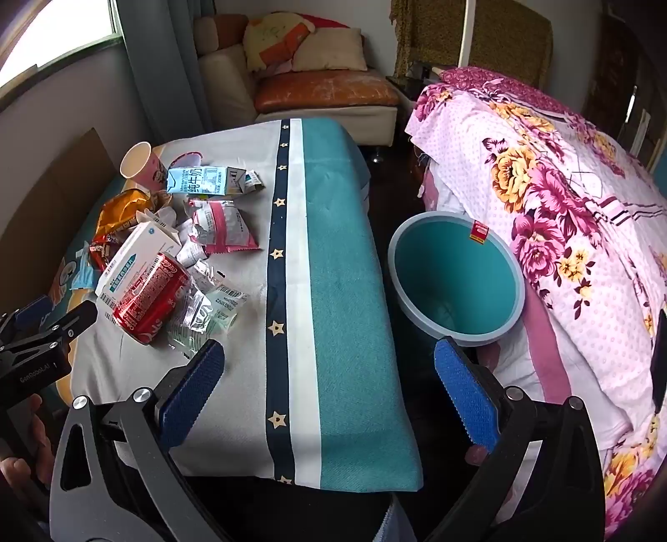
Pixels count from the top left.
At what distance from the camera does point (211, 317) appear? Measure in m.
0.214 meters.
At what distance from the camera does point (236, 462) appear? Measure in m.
0.182 meters.
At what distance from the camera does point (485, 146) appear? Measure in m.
0.390 meters.
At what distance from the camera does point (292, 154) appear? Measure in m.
0.422 meters.
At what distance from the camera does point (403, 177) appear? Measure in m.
1.220 meters.
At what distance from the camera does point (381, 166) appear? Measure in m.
1.269 meters.
